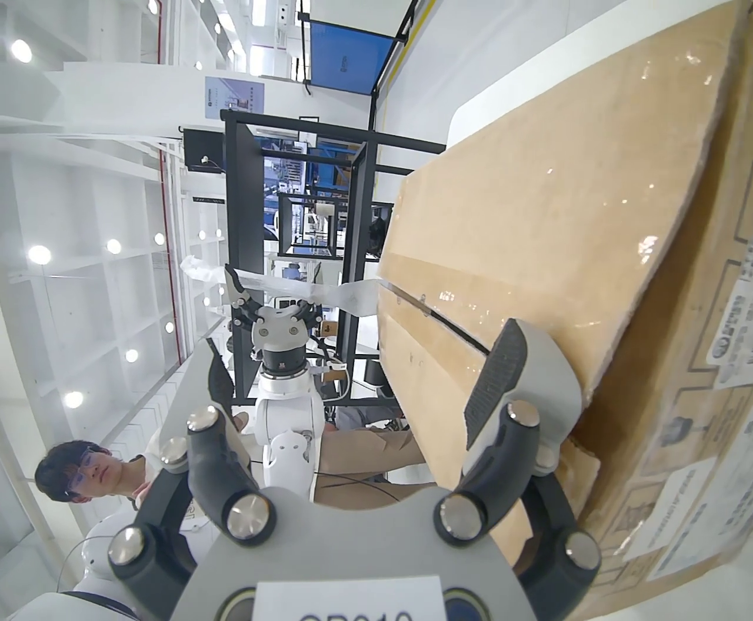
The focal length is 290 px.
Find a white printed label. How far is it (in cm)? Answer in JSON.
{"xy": [396, 598], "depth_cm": 4.6}
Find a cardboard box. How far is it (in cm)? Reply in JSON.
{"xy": [602, 223], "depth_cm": 8.3}
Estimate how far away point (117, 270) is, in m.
4.080
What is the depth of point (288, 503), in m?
0.060
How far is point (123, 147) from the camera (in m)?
3.858
